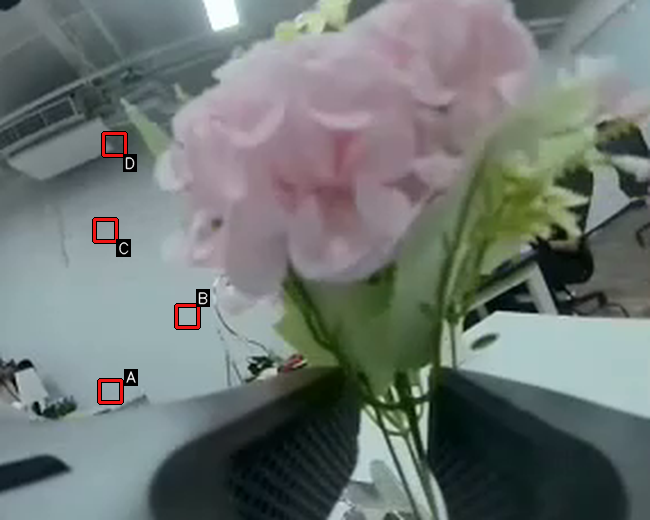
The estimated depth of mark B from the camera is 10 ft.
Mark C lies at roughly 10 ft from the camera.
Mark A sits 10 ft from the camera.
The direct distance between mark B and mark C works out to 4 ft.
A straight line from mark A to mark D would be 7 ft long.
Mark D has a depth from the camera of 10 ft.
